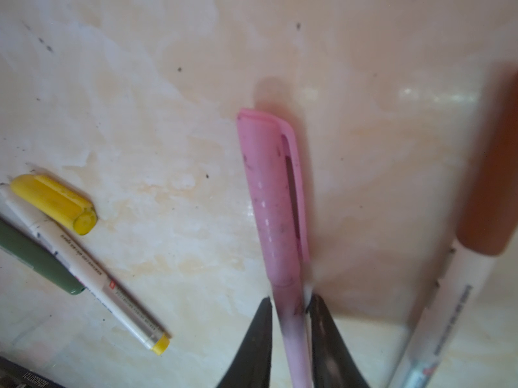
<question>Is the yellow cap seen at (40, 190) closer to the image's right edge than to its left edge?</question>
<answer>no</answer>
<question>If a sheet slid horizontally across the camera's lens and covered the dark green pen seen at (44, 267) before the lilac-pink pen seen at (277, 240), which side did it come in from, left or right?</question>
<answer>left</answer>
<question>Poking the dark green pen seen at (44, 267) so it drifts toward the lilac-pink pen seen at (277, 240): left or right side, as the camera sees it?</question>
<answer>left</answer>
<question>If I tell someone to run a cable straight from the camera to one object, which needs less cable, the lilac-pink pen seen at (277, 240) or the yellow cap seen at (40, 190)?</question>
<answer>the lilac-pink pen</answer>
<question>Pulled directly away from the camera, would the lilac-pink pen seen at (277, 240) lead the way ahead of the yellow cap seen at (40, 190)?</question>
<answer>no</answer>
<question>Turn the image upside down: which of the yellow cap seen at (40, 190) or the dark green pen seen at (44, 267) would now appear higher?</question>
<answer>the dark green pen</answer>
